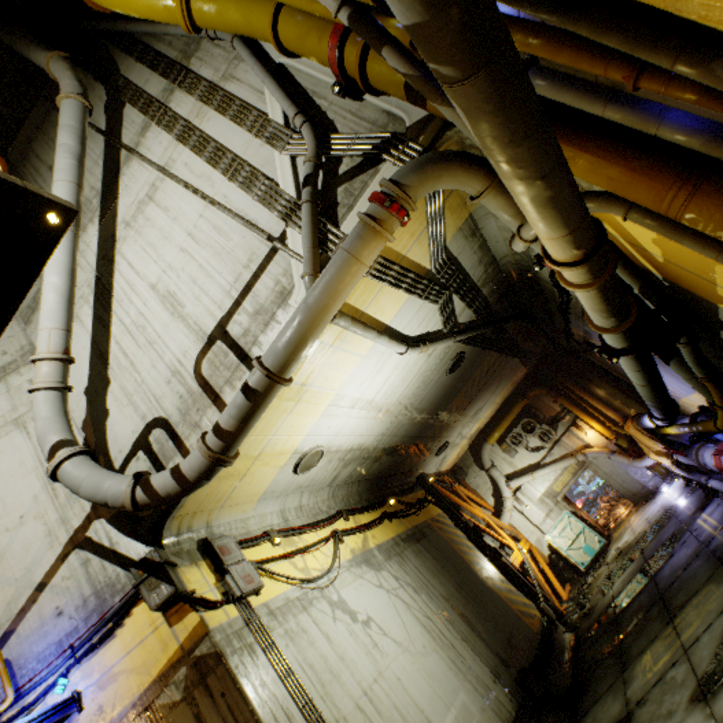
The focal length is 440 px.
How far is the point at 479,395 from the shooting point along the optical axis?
1794 cm

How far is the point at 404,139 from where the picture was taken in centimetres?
626

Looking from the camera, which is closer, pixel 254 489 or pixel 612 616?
pixel 254 489

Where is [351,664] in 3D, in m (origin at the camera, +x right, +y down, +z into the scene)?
(-0.15, 5.25, 8.04)

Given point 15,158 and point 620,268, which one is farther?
point 15,158

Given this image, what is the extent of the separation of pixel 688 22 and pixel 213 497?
8602 mm

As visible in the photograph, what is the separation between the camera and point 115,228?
373 inches

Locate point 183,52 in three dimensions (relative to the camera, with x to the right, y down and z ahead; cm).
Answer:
(-398, -692, 943)

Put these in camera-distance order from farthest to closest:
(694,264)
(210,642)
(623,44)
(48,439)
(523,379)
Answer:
(523,379), (48,439), (210,642), (694,264), (623,44)

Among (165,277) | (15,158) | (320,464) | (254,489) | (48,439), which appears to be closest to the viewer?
(48,439)

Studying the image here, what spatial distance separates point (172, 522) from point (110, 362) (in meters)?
3.39

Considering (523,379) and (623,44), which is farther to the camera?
(523,379)

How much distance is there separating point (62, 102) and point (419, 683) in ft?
44.4

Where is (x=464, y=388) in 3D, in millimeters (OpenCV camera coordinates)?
(3689, 929, 15695)

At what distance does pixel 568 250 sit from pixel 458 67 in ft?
7.71

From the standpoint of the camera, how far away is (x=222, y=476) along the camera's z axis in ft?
26.2

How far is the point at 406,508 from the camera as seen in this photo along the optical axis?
49.8 feet

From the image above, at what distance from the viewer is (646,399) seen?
29.8ft

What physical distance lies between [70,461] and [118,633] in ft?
8.70

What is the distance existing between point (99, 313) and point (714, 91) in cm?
1020

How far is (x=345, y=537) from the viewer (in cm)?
1132

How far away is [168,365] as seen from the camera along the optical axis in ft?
26.3

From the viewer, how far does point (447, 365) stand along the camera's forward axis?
41.9 ft
